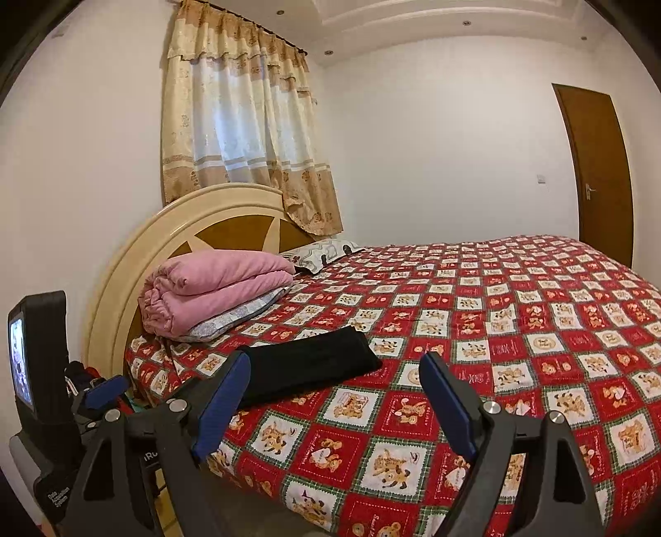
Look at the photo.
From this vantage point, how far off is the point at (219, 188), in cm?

113.4 centimeters

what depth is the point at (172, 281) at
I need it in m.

0.666 meters

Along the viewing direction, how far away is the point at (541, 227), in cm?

177.1 centimeters

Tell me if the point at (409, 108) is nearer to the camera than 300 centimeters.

yes

